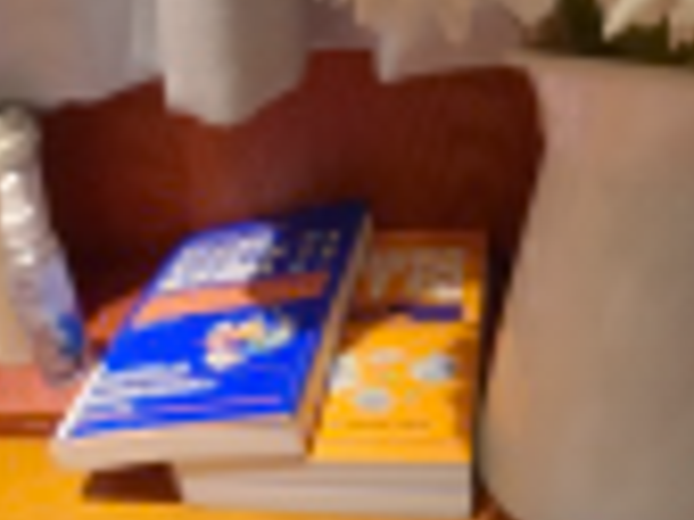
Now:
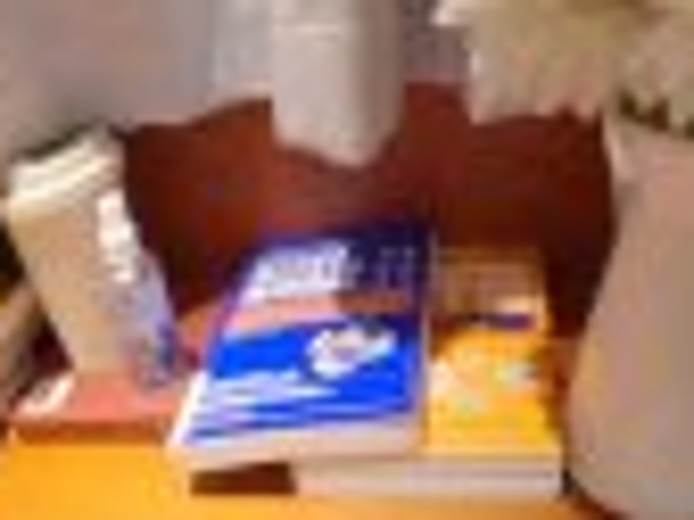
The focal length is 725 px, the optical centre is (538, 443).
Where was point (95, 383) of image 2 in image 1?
[8, 376]
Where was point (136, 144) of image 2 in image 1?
[54, 125]
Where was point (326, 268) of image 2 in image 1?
[246, 254]
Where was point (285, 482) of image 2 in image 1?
[170, 487]
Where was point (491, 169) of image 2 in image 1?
[429, 145]
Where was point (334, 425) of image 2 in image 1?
[210, 421]
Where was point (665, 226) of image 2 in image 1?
[575, 180]
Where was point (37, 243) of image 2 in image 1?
out of view
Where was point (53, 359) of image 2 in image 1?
out of view
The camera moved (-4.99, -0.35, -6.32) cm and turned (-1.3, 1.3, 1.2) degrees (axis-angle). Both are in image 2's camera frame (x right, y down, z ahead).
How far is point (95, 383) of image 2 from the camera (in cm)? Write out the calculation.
In image 1: (8, 376)
Lens distortion: too large to triangulate
Depth by eye: about 43.0 cm
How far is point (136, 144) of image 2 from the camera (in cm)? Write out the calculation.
In image 1: (54, 125)
Lens distortion: too large to triangulate
Depth by eye: about 43.5 cm
